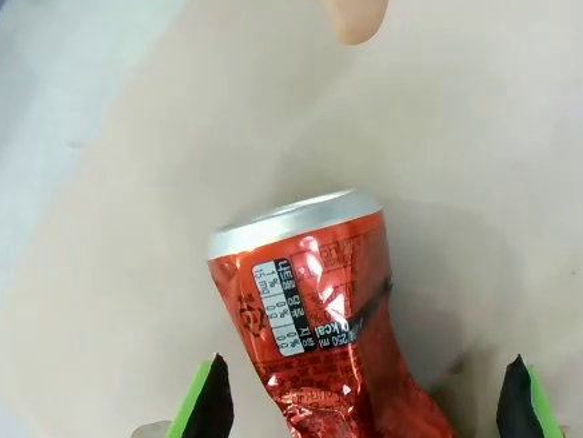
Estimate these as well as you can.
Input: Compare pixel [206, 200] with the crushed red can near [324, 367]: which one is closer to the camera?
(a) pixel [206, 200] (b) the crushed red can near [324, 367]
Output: b
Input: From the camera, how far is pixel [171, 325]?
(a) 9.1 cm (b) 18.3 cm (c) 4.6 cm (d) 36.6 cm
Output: b
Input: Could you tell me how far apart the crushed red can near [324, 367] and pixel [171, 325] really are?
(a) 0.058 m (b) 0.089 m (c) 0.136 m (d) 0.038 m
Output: b
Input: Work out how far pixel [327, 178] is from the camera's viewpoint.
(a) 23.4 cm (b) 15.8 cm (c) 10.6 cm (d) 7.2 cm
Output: b
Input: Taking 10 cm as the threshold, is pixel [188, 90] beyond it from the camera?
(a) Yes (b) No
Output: a
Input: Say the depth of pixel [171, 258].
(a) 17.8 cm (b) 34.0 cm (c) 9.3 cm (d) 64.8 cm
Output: a
